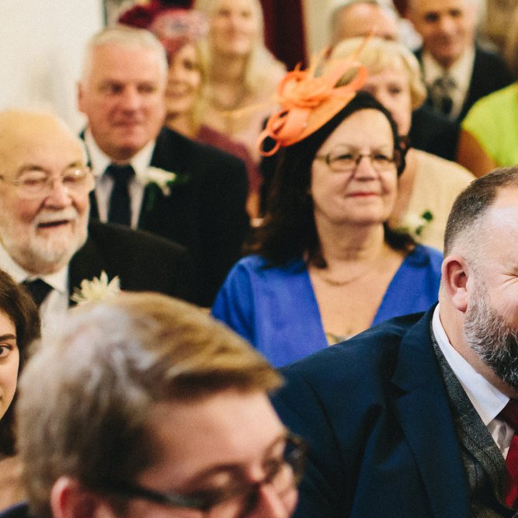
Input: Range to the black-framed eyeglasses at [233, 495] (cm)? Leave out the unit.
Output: 151.9
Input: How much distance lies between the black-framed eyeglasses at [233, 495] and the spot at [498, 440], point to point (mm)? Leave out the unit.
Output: 792
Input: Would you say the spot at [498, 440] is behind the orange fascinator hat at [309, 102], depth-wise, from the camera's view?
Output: No.
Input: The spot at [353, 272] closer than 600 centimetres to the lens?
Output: Yes.
